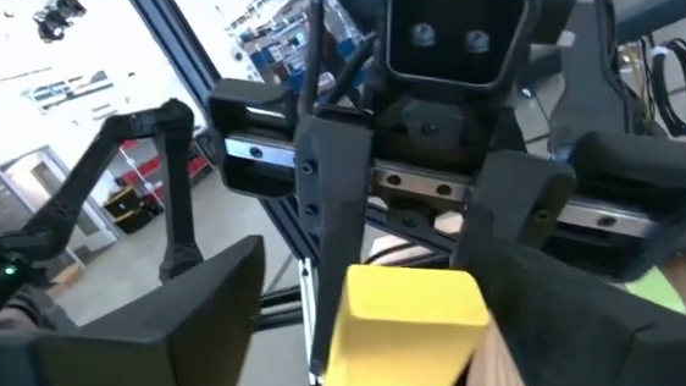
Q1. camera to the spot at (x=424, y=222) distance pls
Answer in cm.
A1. About 17.0 centimetres.

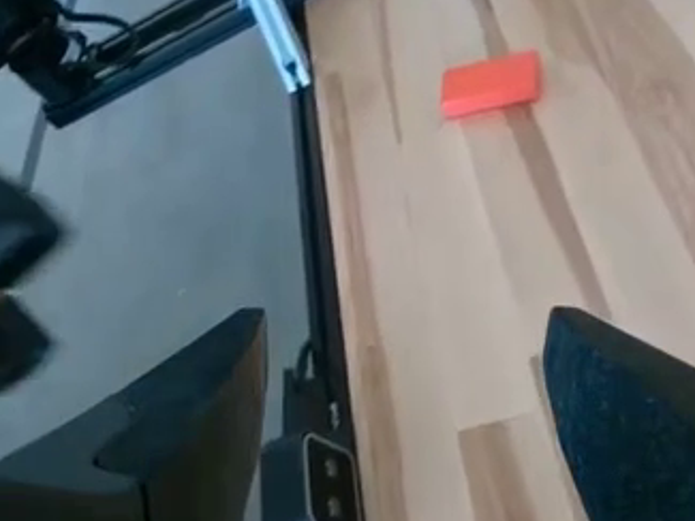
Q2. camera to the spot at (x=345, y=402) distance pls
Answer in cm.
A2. About 38.4 centimetres.

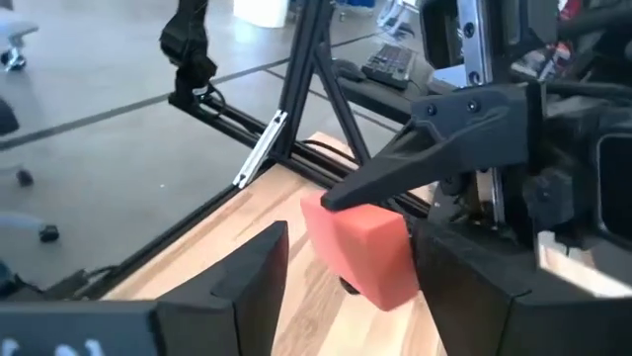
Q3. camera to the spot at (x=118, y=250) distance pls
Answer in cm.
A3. About 127.9 centimetres.

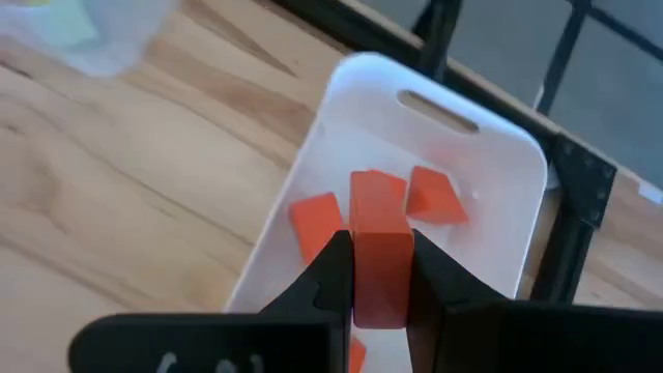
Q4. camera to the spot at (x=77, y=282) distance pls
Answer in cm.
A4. About 21.6 centimetres.

